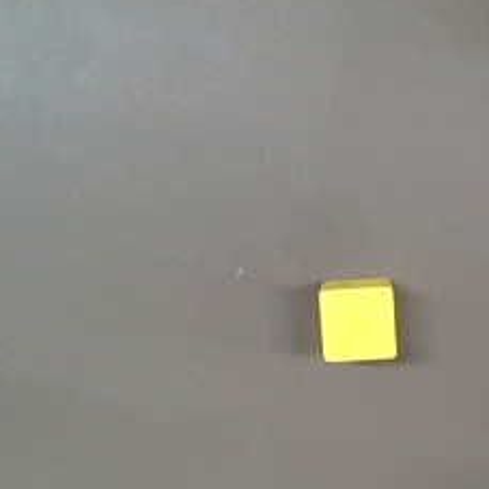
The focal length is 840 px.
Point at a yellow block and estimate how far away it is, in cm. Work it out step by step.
Position in the image: (356, 304)
Edge pixels: (355, 281), (359, 361)
Size in pixels = √((359 - 355)² + (361 - 281)²) = 80 px
Physical size ≈ 5.4 cm
Depth = focal length · physical size / size in pixels = 840 · 5.4 / 80 = 56.7 cm
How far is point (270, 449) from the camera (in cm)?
62.0
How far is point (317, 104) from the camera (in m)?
0.594
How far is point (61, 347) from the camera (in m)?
0.614
